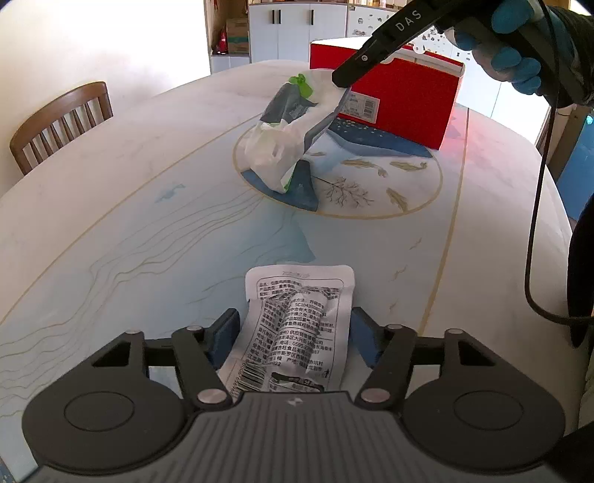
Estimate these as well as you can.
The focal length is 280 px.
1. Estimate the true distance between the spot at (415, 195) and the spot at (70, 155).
20.0 inches
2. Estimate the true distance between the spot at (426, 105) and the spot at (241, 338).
13.0 inches
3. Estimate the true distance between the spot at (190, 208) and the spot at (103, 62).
42.0 inches
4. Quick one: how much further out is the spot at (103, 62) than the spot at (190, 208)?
18.7 inches
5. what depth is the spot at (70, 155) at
13.1 inches
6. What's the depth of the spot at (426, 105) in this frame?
11.3 inches
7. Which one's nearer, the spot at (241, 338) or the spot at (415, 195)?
The spot at (241, 338)
